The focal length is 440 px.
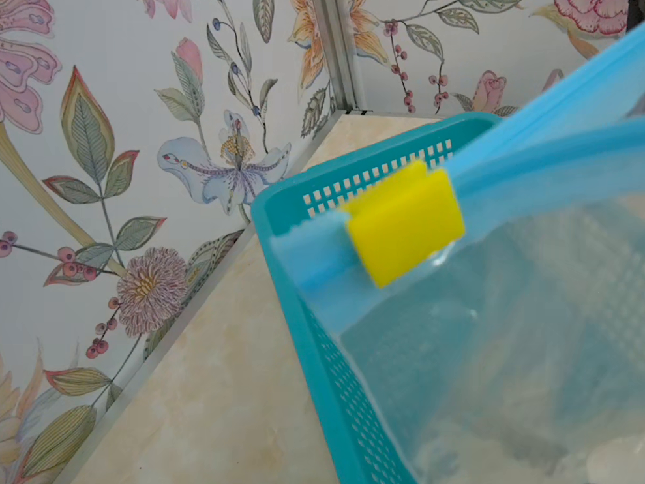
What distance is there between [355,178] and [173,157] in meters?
0.194

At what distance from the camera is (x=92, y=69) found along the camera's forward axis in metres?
0.425

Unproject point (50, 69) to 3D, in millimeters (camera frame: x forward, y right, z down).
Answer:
(397, -202, -123)

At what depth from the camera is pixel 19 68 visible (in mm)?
379

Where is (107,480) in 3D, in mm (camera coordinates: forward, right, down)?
(386, -166, 180)

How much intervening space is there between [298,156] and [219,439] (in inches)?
17.28

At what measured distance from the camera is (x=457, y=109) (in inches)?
29.03

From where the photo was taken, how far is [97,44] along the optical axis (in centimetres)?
42.8

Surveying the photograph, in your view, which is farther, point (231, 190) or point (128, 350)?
point (231, 190)

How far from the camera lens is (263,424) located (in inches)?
14.98

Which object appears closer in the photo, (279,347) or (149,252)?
(279,347)

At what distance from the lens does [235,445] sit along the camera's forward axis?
37.4cm

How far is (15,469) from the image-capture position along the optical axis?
0.398m

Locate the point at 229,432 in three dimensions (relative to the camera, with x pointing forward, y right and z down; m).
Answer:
(0.385, -0.074, 0.150)

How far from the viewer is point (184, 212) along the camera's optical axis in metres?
0.527

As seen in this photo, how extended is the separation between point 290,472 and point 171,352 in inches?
7.27

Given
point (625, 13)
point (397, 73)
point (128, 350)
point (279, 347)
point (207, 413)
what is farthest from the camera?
point (397, 73)

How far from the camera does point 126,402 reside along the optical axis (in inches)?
17.84

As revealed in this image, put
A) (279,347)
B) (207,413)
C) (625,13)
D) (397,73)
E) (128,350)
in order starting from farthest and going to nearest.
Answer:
(397,73) > (625,13) > (128,350) > (279,347) > (207,413)

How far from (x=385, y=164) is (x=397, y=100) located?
373 mm

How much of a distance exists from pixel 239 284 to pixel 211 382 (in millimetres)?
116

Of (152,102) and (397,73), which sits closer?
(152,102)

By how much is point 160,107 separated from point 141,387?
0.836ft
